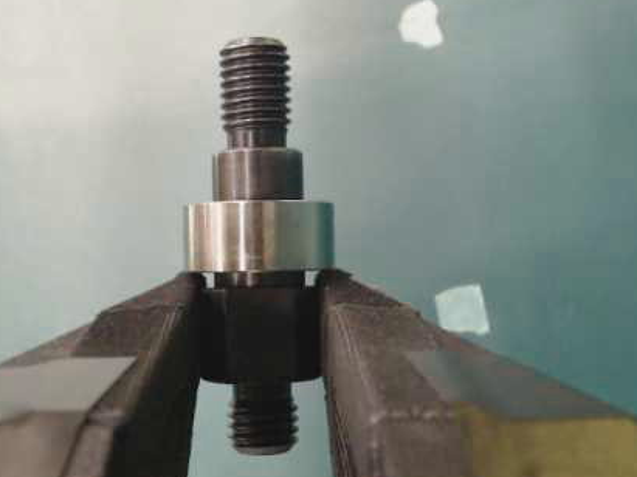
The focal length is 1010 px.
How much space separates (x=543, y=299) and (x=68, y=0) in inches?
6.84

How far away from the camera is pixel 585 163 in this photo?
0.861ft

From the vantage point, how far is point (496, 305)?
247 mm

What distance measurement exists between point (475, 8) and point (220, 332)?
170 millimetres

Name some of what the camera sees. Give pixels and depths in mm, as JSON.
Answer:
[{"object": "dark stepped shaft", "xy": [258, 113], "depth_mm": 158}, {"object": "silver washer", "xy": [258, 234], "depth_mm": 153}]

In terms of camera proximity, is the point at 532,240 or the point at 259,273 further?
the point at 532,240

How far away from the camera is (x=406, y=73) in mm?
284

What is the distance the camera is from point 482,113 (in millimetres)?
274

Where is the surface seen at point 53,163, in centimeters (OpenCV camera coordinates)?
(-7.6, -2.1, 28.6)

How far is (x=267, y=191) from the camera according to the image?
6.13 inches

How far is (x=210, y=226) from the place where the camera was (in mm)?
155

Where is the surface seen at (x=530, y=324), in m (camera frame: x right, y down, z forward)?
(0.051, 0.021, 0.243)

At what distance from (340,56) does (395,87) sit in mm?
20

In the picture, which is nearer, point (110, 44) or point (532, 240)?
point (532, 240)

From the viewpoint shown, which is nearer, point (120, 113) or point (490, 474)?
point (490, 474)

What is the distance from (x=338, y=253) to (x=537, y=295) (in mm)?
51

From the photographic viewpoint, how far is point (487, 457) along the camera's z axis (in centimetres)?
7.5

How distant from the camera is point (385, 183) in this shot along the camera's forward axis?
0.877ft
